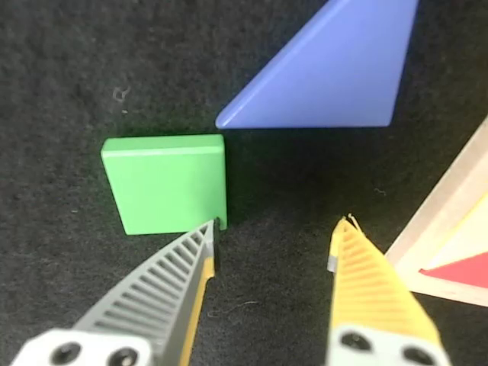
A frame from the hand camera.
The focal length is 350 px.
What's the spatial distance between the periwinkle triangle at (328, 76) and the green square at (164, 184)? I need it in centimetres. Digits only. 5.7
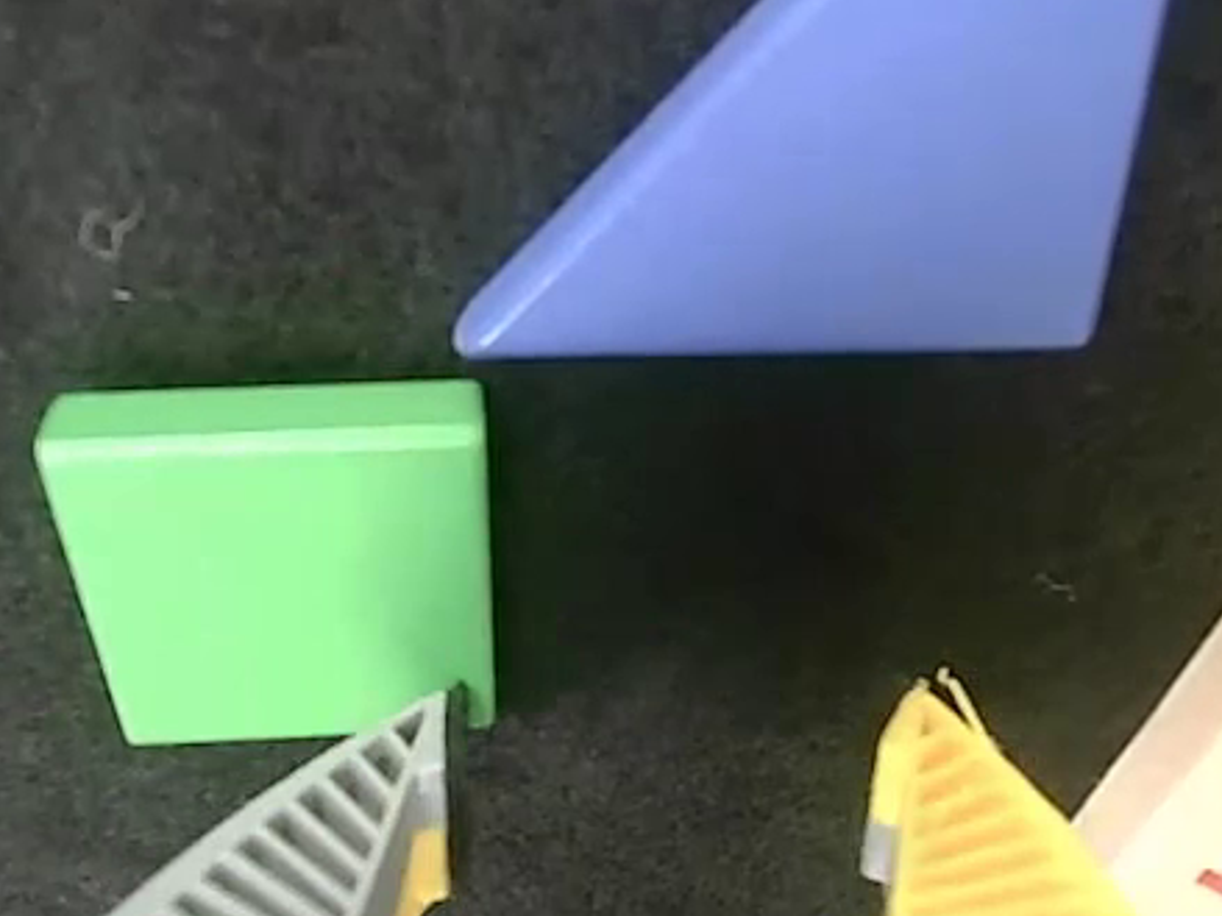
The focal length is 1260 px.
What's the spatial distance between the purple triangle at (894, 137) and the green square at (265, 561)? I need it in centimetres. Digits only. 6.0
